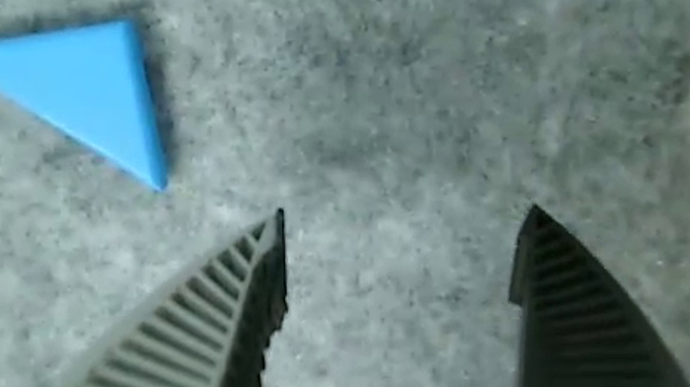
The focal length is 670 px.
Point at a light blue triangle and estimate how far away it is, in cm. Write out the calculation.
Location: (80, 86)
Endpoints: (51, 123), (114, 21)
Size in pixels = sqrt((114 - 51)**2 + (123 - 21)**2) = 120 px
Real size ~ 2.3 cm
Distance = focal length * real size / size in pixels = 670 * 2.3 / 120 = 12.8 cm
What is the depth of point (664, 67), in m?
0.133
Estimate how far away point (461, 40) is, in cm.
13.1
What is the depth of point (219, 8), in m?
0.129
